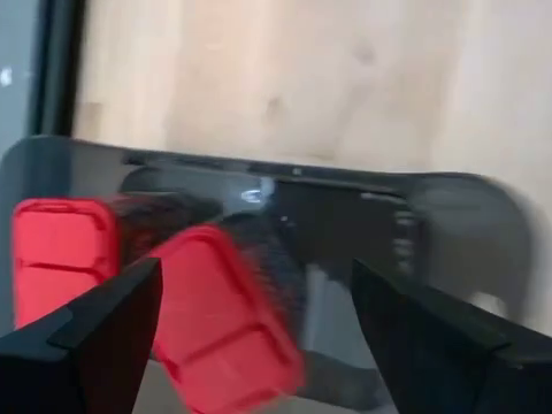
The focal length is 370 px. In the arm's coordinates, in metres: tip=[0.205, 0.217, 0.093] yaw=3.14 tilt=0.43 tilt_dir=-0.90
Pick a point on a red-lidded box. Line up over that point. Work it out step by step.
Red-lidded box: pixel (227, 351)
Spot straight below the gripper: (294, 243)
Gap right in the image ~ -0.015 m
Gap up in the image ~ -0.029 m
Image right, in the arm's axes = (cos(yaw), sin(yaw)) = (cos(3.14), sin(3.14)) = (-1.000, 0.002)
Image up, in the arm's axes = (-sin(yaw), cos(yaw)) = (-0.002, -1.000)
Move = gap right * image right + gap up * image up = -0.015 * (-1.000, 0.002) + (-0.029) * (-0.002, -1.000) = (0.015, 0.029) m
Target = tip + move = (0.205, 0.217) + (0.015, 0.029) = (0.220, 0.246) m
Length of the move = sqrt(0.015**2 + 0.029**2) = 0.033 m
Lined up before moving (within 0.02 m)? 0.033 >= 0.02, so no
